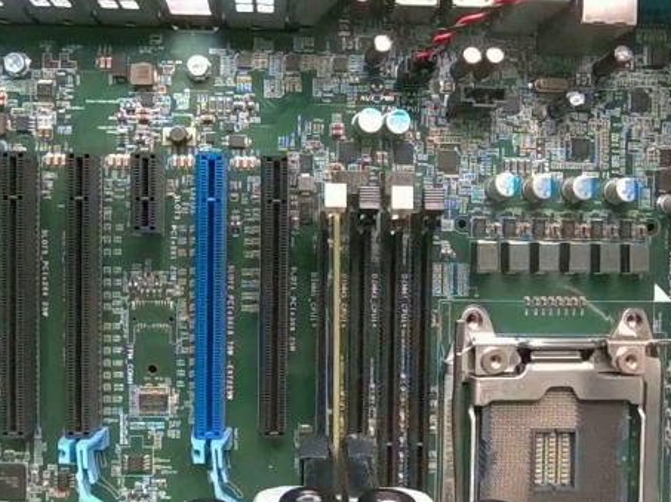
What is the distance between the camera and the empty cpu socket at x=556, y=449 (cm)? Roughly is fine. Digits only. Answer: 20
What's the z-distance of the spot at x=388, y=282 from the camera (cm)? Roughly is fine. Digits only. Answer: 19
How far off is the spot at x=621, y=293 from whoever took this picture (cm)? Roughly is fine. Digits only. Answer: 21
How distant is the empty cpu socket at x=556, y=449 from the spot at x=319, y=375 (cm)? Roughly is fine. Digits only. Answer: 9
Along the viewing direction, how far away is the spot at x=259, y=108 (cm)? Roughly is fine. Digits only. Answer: 19
